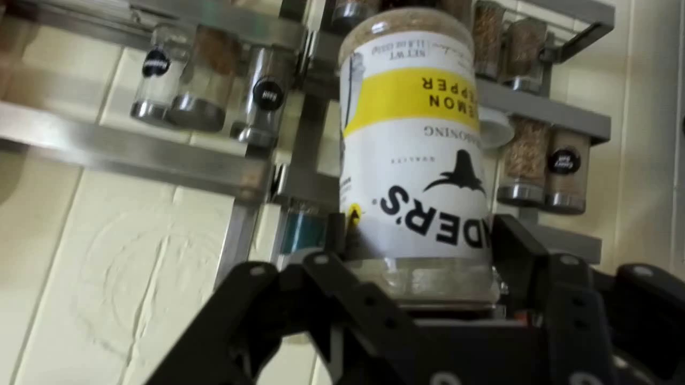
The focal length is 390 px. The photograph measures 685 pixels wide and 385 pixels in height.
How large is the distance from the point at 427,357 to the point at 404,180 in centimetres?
8.1

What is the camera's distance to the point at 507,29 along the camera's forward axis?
470 millimetres

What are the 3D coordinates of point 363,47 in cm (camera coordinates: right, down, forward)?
(0.8, -6.4, 17.2)

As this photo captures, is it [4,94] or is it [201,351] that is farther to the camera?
[4,94]

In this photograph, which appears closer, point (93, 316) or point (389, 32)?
point (389, 32)

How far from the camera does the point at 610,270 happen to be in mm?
454

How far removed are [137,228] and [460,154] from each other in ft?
1.038

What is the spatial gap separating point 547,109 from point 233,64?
299 millimetres

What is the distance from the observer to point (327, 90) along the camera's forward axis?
39.5 cm

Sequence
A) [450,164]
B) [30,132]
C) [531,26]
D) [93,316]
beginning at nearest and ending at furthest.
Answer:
[450,164] < [30,132] < [93,316] < [531,26]

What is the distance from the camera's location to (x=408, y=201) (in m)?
0.144

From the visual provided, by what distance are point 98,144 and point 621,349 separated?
0.322m

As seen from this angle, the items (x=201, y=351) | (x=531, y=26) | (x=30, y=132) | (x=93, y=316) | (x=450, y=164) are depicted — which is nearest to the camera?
(x=201, y=351)

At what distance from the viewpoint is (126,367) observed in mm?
345

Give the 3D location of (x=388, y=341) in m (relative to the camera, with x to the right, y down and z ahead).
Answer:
(0.009, 0.030, 0.080)

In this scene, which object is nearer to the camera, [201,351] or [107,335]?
[201,351]

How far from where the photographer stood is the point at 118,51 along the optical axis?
0.384 meters

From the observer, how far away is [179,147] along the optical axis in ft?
0.972

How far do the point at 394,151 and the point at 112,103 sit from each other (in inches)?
13.25

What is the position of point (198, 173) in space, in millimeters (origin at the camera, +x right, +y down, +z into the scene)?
(-110, -15, 297)

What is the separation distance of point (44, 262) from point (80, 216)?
0.047 metres

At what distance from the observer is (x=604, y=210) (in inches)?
18.32

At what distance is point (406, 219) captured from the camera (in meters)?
0.142
